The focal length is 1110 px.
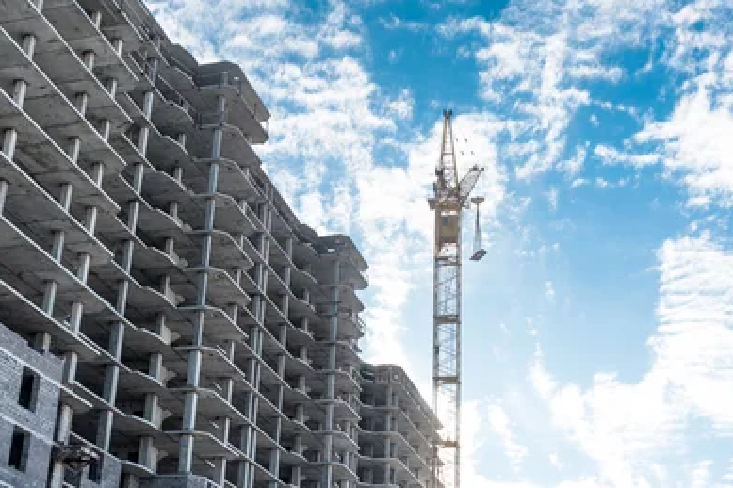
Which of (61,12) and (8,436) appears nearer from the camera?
(8,436)

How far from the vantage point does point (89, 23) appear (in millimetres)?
61174

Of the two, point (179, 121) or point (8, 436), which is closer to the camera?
point (8, 436)

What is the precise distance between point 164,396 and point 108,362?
761cm

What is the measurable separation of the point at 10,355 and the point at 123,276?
14.2 m

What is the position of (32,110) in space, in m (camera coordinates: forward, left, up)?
(58.86, 17.87, 7.15)

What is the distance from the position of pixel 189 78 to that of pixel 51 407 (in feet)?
100.0

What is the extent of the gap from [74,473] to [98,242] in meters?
12.4

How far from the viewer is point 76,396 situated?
2225 inches

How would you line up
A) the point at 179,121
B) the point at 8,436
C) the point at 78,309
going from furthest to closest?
the point at 179,121 > the point at 78,309 > the point at 8,436

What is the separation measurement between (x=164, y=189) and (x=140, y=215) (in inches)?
135

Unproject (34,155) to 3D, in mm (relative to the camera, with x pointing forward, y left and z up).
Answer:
(57652, 17393, 4636)

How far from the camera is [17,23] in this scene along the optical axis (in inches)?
2222

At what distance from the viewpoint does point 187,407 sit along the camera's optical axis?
69643 millimetres

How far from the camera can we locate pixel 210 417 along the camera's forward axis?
75556 millimetres

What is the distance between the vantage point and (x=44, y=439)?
52919mm

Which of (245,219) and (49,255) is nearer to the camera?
(49,255)

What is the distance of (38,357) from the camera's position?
5371 centimetres

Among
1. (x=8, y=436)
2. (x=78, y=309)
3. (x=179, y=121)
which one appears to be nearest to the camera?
(x=8, y=436)

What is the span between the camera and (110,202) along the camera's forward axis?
6153 centimetres

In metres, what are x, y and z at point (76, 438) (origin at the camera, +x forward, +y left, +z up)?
(58.78, 15.46, -10.32)

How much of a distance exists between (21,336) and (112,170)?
11530mm

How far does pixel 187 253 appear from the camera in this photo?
76075 millimetres
